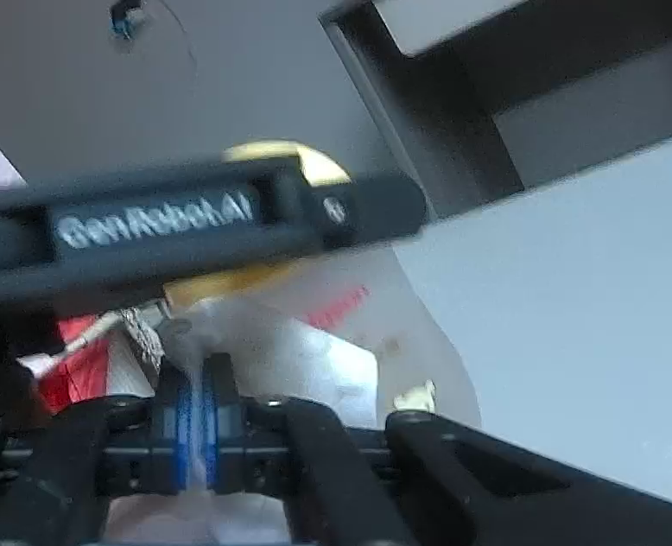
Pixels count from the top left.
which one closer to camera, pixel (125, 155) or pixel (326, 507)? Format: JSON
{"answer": "pixel (326, 507)"}
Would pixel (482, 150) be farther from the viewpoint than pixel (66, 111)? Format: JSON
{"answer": false}
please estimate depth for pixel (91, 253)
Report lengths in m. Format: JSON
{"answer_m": 0.10}
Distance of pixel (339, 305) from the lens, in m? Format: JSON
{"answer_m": 0.17}
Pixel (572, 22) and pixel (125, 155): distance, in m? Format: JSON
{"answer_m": 1.80}
